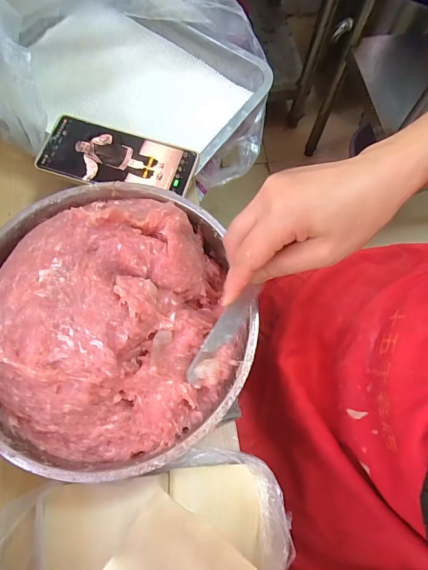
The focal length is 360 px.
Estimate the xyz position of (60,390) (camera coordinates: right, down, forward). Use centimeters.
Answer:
(-10.6, 7.3, 25.0)

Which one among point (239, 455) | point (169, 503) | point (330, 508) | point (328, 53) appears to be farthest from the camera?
point (328, 53)

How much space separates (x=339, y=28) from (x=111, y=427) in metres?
1.227

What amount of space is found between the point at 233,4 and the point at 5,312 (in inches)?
16.90

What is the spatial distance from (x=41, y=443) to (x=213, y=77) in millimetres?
466

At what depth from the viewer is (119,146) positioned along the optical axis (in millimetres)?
395

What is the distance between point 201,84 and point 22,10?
22.4 centimetres

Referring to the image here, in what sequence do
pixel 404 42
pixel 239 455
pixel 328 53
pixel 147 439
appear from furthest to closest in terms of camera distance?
pixel 328 53
pixel 404 42
pixel 239 455
pixel 147 439

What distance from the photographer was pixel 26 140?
40.8cm

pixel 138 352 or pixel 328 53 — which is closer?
pixel 138 352

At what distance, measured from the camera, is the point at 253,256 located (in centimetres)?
23.7

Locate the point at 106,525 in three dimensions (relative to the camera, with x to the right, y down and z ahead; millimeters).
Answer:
(-88, 195, 294)

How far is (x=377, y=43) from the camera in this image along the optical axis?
914 mm

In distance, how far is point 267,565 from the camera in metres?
0.286

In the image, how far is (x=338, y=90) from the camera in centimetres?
107.8

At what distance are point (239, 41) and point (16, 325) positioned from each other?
0.435 metres

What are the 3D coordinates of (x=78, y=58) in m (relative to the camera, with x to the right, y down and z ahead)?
(-0.186, -0.311, 0.496)

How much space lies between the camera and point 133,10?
0.465m

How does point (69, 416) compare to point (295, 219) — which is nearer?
point (295, 219)

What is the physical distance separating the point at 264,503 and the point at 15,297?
0.268 metres

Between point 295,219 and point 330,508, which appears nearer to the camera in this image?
point 295,219

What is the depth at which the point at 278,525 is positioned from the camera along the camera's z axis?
0.999 feet

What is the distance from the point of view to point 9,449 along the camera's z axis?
0.257m
